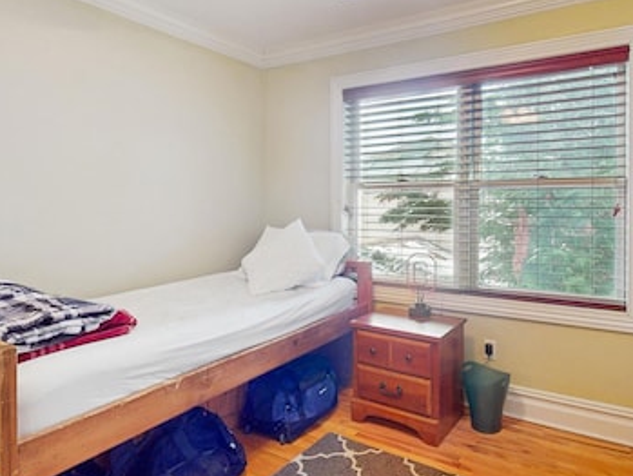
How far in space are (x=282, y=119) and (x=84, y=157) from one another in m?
1.45

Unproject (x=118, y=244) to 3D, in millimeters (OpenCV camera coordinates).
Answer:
(-1106, 24, 2760)

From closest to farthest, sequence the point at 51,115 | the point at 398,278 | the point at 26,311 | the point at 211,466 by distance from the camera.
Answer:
the point at 26,311, the point at 211,466, the point at 51,115, the point at 398,278

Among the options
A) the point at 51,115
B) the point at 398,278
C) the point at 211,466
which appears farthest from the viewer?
the point at 398,278

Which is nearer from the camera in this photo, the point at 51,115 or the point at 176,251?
the point at 51,115

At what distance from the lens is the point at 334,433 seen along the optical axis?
2.52 meters

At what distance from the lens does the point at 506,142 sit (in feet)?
8.27

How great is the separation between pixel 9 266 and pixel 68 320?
0.80 metres

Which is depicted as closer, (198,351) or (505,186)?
(198,351)

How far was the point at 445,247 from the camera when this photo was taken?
9.22 feet

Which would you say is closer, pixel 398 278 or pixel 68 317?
pixel 68 317

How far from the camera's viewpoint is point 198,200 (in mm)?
3194

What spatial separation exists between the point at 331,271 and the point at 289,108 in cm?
134

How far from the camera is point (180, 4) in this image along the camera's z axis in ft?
8.95

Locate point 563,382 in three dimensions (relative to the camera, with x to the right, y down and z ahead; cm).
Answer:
(138, 80, 239)

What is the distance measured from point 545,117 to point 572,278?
92 cm

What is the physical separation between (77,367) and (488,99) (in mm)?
2413

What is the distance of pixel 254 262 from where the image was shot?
2.96 meters

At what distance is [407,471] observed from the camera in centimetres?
214

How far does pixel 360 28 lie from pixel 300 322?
1953 mm

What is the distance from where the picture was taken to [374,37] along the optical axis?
9.61 ft

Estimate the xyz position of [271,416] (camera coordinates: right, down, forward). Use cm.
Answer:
(-21, 93, 249)

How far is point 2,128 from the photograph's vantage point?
7.43 ft
